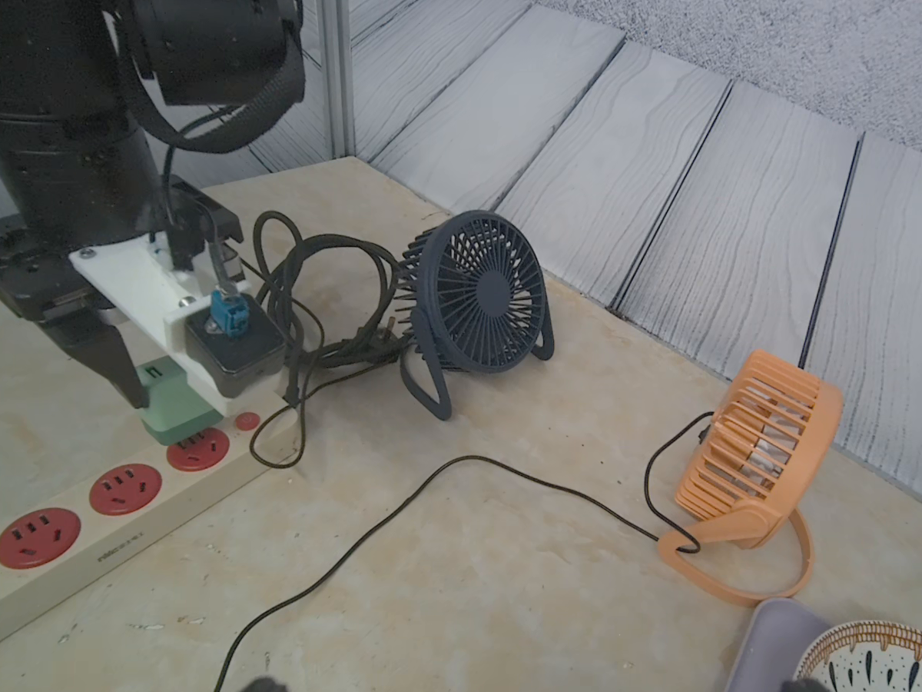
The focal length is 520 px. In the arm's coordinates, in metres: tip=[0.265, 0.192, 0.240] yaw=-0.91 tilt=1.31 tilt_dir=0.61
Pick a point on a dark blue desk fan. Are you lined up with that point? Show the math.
Dark blue desk fan: pixel (475, 292)
Where the gripper would land if lowered vertically: below the image
Gap right in the image ≈ -0.029 m
Gap up in the image ≈ 0.326 m
Image right, in the arm's axes = (cos(yaw), sin(yaw)) = (cos(-0.91), sin(-0.91)) = (0.614, -0.790)
Image up, in the arm's axes = (-sin(yaw), cos(yaw)) = (0.790, 0.614)
Move = gap right × image right + gap up × image up = -0.029 × (0.614, -0.790) + 0.326 × (0.790, 0.614) = (0.240, 0.223) m
Target = tip + move = (0.265, 0.192) + (0.240, 0.223) = (0.505, 0.415) m
Distance to move = √(0.240² + 0.223²) = 0.328 m
Lined up (within 0.02 m)? 0.328 ≥ 0.02, so no
